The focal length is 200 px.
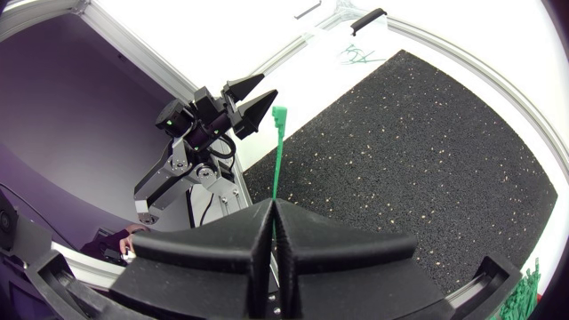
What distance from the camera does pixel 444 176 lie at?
273 millimetres

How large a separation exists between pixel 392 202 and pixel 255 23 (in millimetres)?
699

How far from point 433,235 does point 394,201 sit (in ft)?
0.334

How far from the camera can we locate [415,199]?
29.0 cm

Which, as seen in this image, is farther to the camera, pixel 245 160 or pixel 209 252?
pixel 245 160

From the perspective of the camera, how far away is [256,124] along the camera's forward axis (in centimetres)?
36.1

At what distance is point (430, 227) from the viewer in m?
0.251

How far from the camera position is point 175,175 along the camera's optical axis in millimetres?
419

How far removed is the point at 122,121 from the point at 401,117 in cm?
203.2

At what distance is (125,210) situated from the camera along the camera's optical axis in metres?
1.089

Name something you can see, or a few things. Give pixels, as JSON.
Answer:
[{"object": "tie", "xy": [277, 160]}]

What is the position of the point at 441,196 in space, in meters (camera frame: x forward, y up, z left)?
(0.263, -0.081, -0.293)

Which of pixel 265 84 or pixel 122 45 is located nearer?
pixel 122 45

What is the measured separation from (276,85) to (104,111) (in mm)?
1662

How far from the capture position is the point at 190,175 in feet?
1.409

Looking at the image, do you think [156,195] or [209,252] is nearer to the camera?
[209,252]

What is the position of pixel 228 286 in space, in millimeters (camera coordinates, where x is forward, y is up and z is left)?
(35, -29, 10)

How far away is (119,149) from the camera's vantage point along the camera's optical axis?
130.5cm
